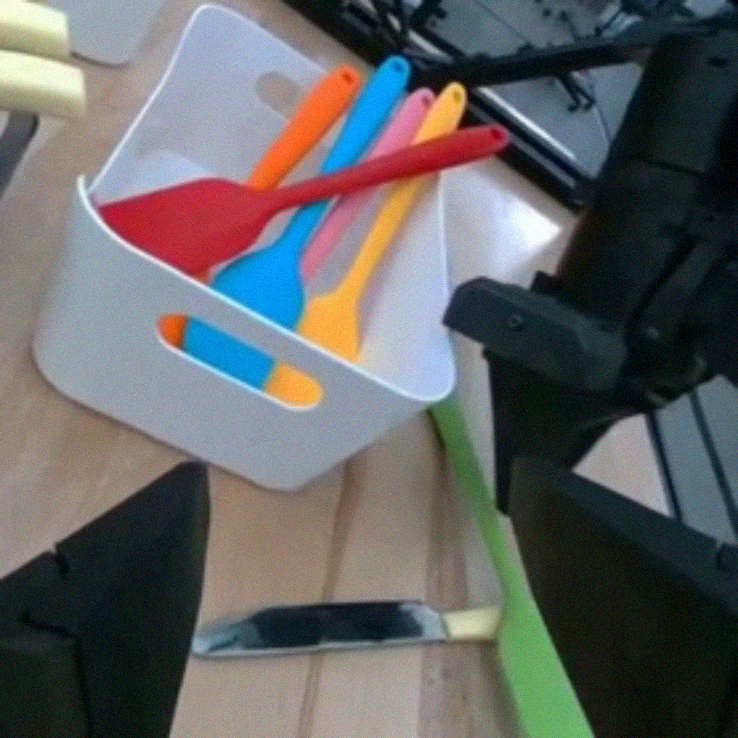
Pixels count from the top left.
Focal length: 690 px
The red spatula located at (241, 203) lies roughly 7.9 in from the fingertips.
